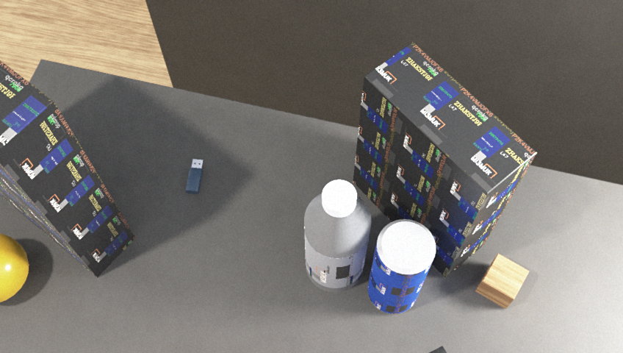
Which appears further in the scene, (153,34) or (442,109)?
(153,34)

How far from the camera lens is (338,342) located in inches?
28.76

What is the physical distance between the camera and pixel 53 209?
0.62 metres

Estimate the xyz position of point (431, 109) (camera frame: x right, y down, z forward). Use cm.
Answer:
(10.3, -5.8, 60.9)

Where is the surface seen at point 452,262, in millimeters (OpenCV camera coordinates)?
(143, 87, 718)

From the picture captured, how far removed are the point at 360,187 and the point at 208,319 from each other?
0.22 m

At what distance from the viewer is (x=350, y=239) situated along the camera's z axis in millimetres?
640

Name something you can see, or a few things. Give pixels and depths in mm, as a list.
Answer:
- box (436, 154): 605 mm
- bottle (336, 237): 636 mm

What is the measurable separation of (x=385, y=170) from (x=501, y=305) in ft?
0.63

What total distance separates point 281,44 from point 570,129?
516mm

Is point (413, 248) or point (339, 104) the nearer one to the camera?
point (413, 248)

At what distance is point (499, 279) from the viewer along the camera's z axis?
0.72 metres

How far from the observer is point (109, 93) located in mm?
870

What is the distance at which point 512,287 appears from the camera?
718 millimetres

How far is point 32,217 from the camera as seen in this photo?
0.72 m

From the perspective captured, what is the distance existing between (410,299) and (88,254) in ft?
1.07

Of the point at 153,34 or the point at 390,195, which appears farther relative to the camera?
the point at 153,34

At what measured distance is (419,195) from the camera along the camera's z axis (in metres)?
0.69
